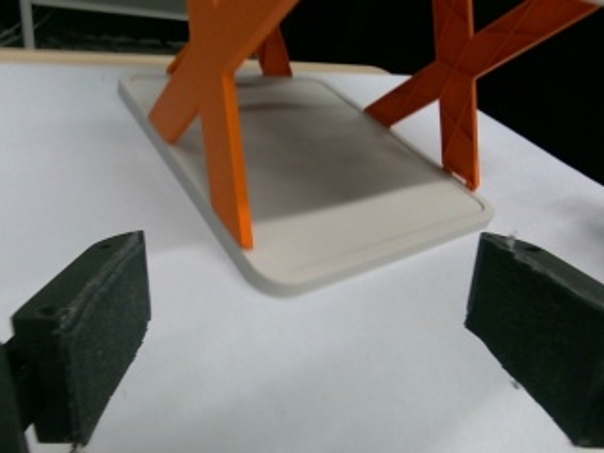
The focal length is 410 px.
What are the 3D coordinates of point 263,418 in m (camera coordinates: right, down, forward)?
(-0.016, 0.078, 0.164)

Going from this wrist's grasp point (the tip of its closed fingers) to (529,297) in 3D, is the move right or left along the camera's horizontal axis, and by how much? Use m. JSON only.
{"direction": "right", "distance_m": 0.042}

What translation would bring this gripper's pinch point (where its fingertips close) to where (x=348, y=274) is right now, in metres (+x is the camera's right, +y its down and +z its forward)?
(0.024, 0.021, 0.127)

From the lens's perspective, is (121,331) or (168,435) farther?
(168,435)

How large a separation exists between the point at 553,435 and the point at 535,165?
1.241 feet

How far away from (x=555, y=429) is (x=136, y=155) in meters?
0.286

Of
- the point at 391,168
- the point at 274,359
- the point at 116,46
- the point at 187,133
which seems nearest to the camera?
the point at 274,359

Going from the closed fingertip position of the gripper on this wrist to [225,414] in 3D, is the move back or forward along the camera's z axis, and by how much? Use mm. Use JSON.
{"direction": "forward", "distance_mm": 48}

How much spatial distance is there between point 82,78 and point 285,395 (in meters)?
0.308

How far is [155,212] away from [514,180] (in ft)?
1.221

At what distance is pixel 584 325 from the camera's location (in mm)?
72

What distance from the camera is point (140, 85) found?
328mm

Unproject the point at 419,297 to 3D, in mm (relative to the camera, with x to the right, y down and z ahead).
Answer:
(70, 42, 250)

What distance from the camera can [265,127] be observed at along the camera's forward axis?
1.107 feet

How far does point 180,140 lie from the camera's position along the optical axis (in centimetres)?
27.8

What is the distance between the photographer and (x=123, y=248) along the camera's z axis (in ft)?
0.279

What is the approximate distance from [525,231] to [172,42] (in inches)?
92.47

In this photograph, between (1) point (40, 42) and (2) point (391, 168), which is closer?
(2) point (391, 168)

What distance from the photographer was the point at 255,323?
0.199 meters

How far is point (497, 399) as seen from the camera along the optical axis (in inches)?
8.22

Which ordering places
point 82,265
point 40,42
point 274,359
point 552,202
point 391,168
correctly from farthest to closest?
point 40,42, point 552,202, point 391,168, point 274,359, point 82,265

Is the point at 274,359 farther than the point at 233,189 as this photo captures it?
No

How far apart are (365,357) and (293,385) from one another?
0.042 metres

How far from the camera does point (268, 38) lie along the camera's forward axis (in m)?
0.402

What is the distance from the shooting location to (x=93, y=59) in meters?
0.405

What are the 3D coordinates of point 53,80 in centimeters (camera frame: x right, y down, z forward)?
(-20.1, -11.9, 31.5)

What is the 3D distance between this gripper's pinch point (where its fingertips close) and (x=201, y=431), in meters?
0.092
